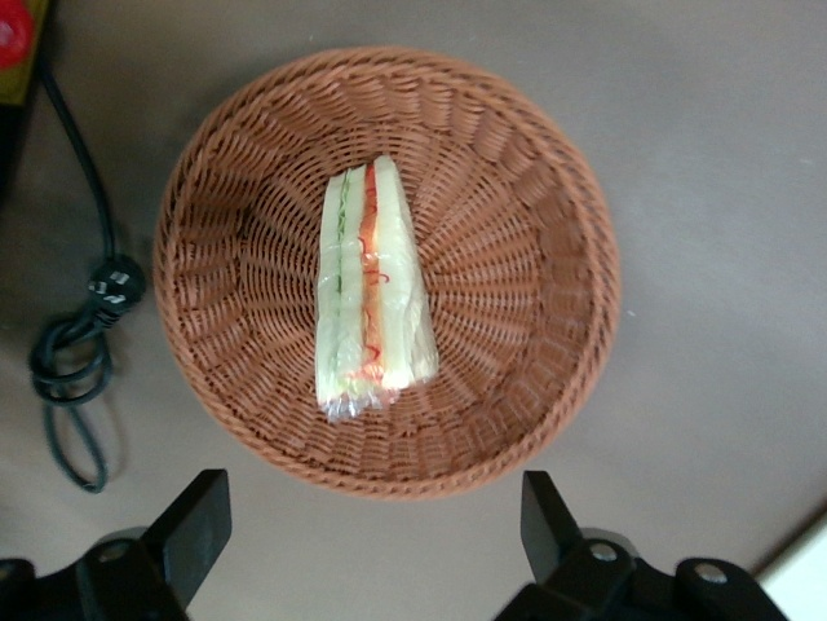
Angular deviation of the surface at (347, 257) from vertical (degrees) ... 42
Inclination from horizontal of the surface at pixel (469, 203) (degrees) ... 10
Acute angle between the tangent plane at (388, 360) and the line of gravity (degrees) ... 52
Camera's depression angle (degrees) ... 71
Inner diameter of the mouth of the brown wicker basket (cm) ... 27.2
